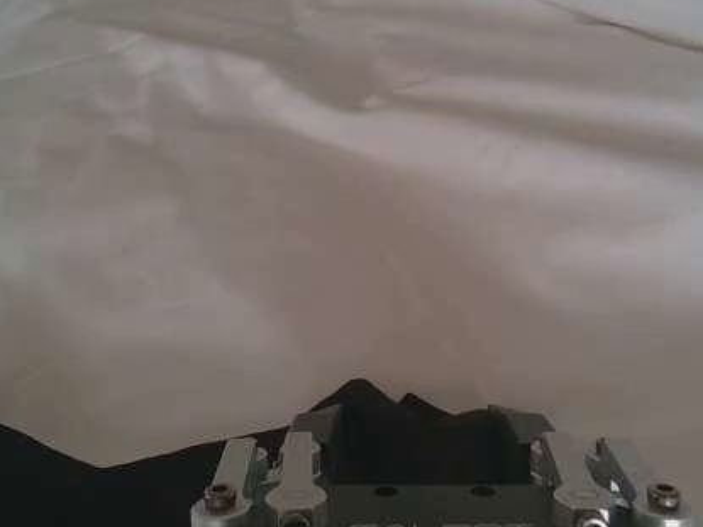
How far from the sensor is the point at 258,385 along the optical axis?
0.254 metres

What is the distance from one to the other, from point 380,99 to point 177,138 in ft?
0.433

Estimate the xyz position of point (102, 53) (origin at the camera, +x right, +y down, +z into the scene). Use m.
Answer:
(-0.195, -0.165, 0.532)

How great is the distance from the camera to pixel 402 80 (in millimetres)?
389

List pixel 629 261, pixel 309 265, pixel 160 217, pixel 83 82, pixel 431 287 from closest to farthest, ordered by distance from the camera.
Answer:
pixel 629 261 → pixel 431 287 → pixel 309 265 → pixel 160 217 → pixel 83 82

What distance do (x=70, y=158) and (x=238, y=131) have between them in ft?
0.344

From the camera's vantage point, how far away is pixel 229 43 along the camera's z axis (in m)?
0.505

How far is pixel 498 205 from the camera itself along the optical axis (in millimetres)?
296

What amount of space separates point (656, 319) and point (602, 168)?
7.6 centimetres

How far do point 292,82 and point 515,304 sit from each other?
236 mm

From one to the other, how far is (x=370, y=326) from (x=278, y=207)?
0.104 meters

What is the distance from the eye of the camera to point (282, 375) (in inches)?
10.03

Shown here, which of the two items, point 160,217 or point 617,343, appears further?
point 160,217

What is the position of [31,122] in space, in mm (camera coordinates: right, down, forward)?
(-217, -96, 462)

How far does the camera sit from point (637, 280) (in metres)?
0.242

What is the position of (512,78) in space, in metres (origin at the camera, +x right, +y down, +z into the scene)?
(0.085, -0.098, 0.349)

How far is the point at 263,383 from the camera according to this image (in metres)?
0.254

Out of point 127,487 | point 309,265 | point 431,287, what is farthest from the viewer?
point 309,265

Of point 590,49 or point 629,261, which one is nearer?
point 629,261

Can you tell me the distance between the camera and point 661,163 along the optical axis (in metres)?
0.263

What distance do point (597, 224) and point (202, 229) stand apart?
189mm

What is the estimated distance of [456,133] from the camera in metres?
0.327

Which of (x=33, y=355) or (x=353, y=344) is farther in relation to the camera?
(x=33, y=355)
